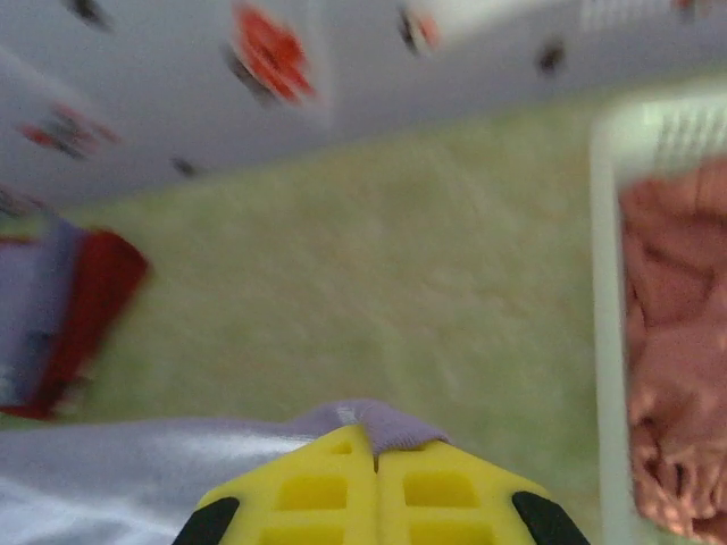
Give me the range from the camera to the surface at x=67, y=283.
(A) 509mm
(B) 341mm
A

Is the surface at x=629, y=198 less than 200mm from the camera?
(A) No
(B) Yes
A

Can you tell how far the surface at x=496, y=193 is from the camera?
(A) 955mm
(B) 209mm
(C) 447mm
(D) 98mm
C

